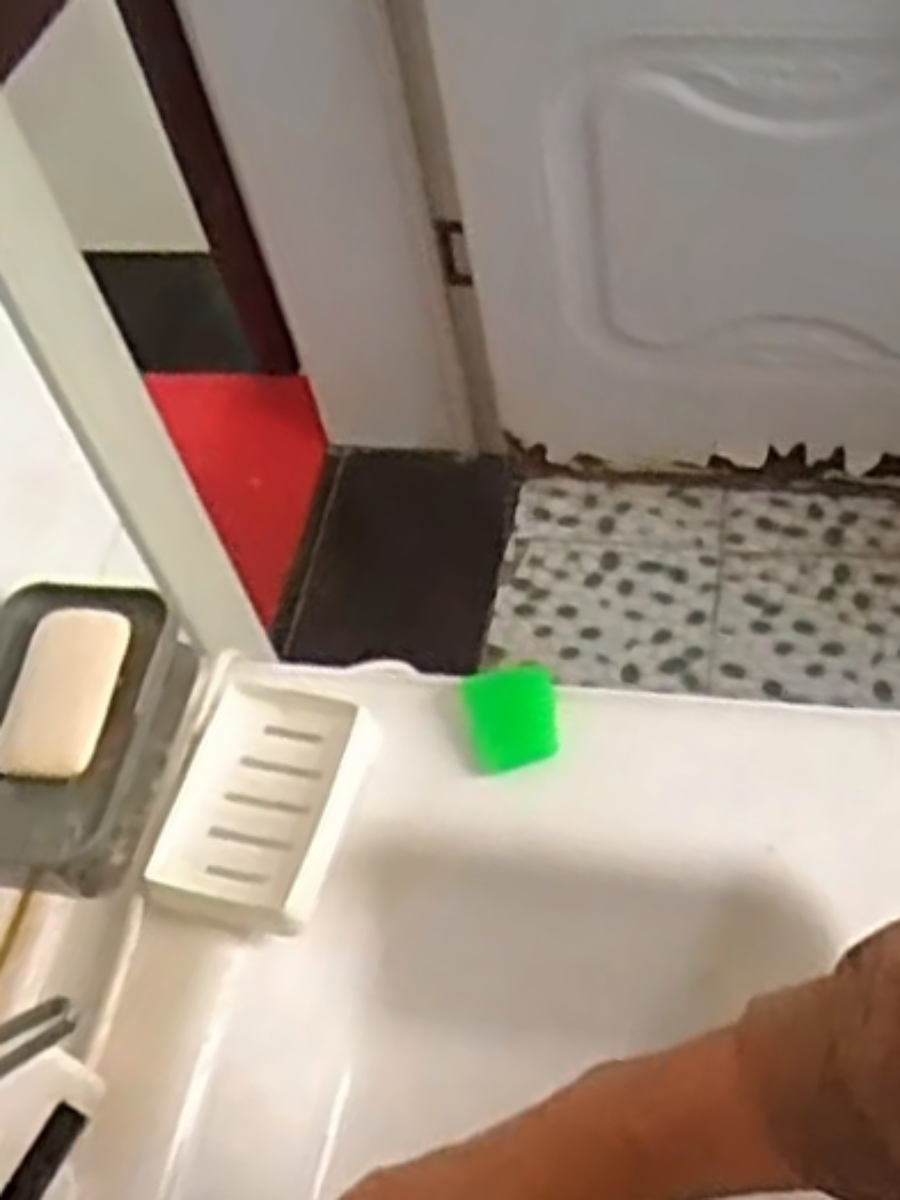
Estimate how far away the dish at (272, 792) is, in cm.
72.1
